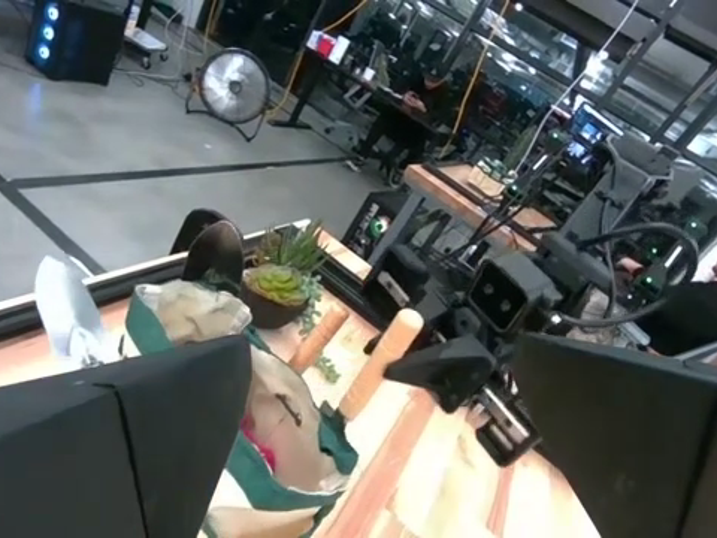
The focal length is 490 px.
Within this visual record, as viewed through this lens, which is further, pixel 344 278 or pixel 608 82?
pixel 608 82

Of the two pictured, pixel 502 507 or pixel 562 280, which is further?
pixel 502 507

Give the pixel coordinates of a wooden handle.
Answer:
(317,336)

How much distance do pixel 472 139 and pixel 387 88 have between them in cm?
76.0

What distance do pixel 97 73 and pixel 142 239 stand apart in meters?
1.70

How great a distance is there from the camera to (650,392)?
7.4cm

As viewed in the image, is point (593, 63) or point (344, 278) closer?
point (344, 278)

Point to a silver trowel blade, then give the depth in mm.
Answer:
(63,316), 319 mm

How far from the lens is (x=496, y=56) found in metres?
3.81

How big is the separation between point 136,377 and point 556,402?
3.00 inches

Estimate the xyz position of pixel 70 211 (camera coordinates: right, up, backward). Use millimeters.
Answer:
(-1193, 238, -1956)

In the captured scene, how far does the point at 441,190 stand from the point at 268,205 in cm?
133.1

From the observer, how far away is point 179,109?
3509 millimetres

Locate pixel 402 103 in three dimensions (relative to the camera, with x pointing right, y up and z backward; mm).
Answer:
(331, 1255, -3704)

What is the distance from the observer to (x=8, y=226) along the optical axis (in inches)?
67.80

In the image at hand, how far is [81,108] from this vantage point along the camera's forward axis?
9.022 ft

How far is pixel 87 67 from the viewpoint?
116.82 inches

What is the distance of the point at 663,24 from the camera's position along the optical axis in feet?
11.71

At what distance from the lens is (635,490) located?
0.249 ft
